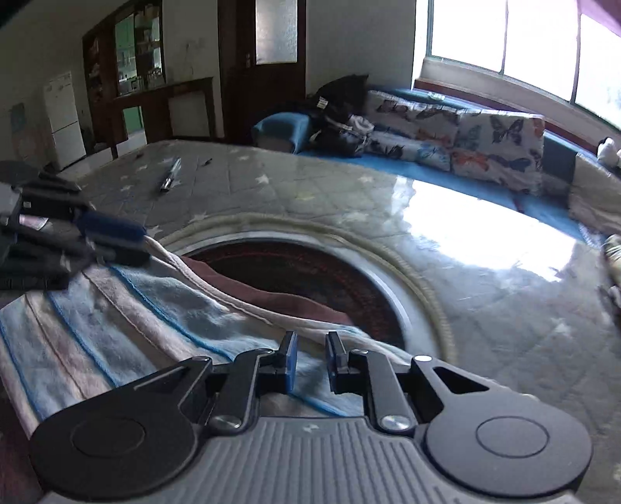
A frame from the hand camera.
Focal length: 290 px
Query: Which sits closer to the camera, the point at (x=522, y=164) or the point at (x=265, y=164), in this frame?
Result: point at (x=265, y=164)
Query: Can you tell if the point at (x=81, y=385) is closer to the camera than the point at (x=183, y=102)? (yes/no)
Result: yes
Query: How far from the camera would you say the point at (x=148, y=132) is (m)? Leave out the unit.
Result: 2.7
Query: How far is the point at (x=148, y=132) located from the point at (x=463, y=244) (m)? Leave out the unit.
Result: 3.5
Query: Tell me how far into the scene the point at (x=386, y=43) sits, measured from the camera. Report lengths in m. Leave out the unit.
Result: 1.4
